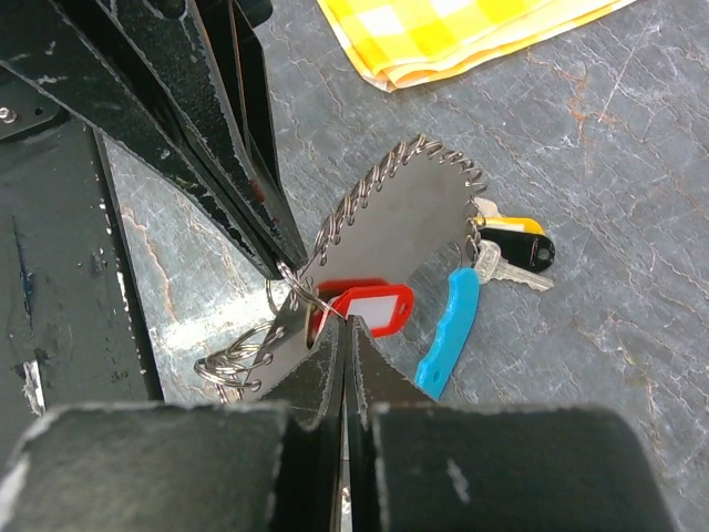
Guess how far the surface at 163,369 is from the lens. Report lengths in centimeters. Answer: Maybe 25.3 centimeters.
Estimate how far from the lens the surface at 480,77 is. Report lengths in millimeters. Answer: 281 millimeters, roughly.
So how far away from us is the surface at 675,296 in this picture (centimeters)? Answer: 23.5 centimeters or so.
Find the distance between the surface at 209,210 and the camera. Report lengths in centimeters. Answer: Around 11.5 centimeters.
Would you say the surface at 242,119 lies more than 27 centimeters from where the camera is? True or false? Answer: False.
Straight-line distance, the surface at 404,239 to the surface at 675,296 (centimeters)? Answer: 16.6 centimeters
